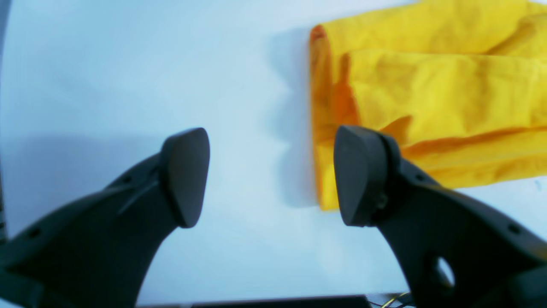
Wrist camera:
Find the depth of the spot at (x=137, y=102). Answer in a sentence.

The range from the camera to the spot at (x=137, y=102) is 21.7 cm.

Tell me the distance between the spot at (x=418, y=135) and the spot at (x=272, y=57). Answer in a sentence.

The distance from the spot at (x=418, y=135) to the spot at (x=272, y=57) is 14.0 cm.

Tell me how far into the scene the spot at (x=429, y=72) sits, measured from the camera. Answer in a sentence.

In this image, the depth of the spot at (x=429, y=72) is roughly 18.6 cm.

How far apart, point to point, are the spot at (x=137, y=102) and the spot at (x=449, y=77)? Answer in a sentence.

The distance from the spot at (x=137, y=102) to the spot at (x=449, y=77) is 27.5 cm.

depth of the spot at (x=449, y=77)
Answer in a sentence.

The camera is separated from the spot at (x=449, y=77) by 19.0 cm.

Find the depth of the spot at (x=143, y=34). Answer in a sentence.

The image puts the spot at (x=143, y=34) at a depth of 21.3 cm.

